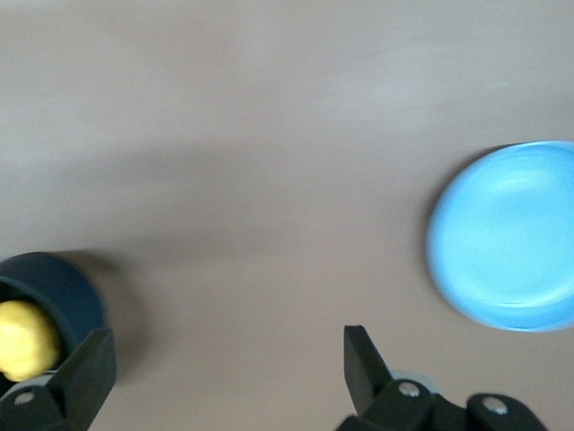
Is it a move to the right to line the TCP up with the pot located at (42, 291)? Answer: no
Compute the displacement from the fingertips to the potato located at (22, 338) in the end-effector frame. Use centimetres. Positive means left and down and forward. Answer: 22.8, 12.0, 22.5
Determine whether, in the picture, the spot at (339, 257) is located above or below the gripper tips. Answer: above
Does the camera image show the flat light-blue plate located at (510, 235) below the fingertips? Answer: no
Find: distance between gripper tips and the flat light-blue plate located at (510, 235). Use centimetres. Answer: 36.5
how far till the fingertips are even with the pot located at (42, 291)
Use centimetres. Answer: 19.6
